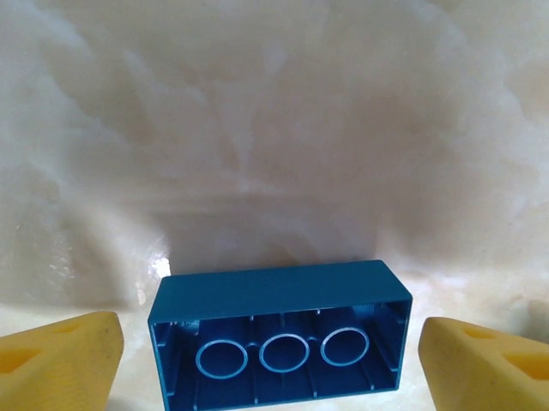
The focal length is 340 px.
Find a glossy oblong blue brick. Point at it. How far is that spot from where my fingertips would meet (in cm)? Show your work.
Where the fingertips would meet: pixel (271, 331), depth ≈ 9.4 cm
Glossy oblong blue brick: pixel (273, 336), depth ≈ 8.4 cm
Forward = object depth − fingertip depth = 8.4 − 9.4 = -1.0 cm
Right of the fingertips ≈ 0.0 cm
Down from the fingertips ≈ -0.3 cm
Total distance = √(forward² + right² + down²) = √((-1.0)² + 0.0² + (-0.3)²) = 1.0 cm
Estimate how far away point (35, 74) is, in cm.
7.7
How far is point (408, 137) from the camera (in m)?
0.091
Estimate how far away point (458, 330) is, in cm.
8.0
